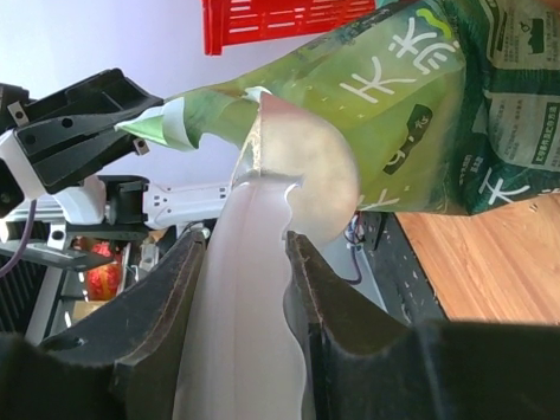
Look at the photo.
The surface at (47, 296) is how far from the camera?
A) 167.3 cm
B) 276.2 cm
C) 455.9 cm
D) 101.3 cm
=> C
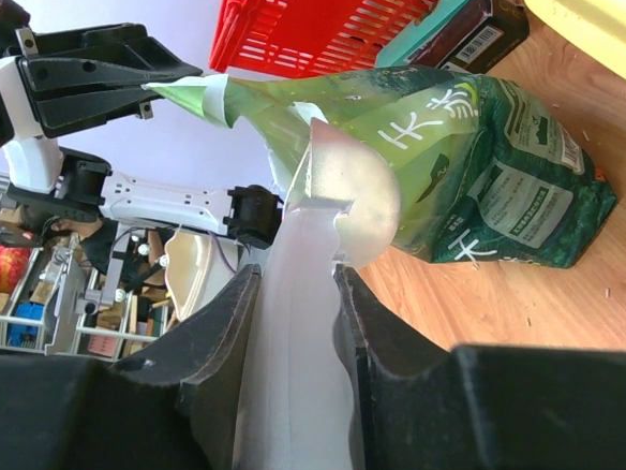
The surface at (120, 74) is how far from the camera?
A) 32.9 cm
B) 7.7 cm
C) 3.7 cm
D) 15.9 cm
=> A
